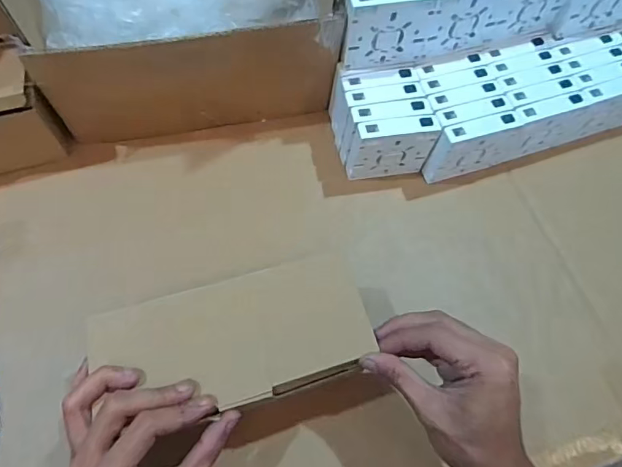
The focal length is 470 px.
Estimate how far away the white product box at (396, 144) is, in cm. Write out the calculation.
Edge pixels: (340, 152), (437, 141)
Real span ≈ 10.6 cm
Span in the image = √((437 − 340)² + (152 − 141)²) = 98 px
Distance = focal length × real span ÷ span in the image = 470 × 10.6 ÷ 98 = 50.8 cm
